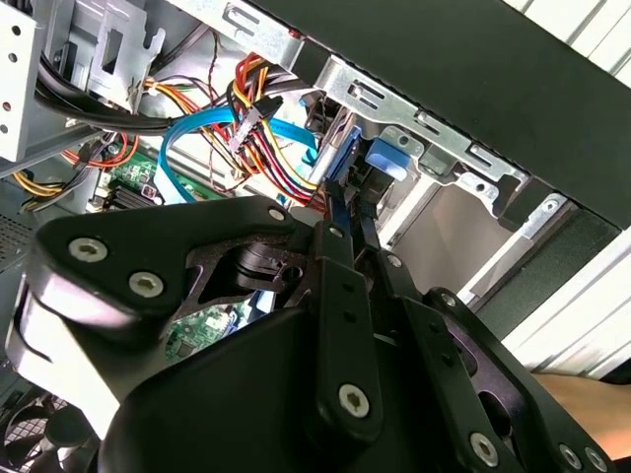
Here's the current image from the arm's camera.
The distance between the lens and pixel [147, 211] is 8.6 centimeters.
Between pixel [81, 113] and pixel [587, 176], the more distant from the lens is pixel [81, 113].
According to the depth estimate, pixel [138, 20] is 23.0 centimeters from the camera.
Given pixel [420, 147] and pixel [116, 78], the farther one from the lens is pixel [116, 78].
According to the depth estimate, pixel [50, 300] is 6.7 centimeters from the camera.
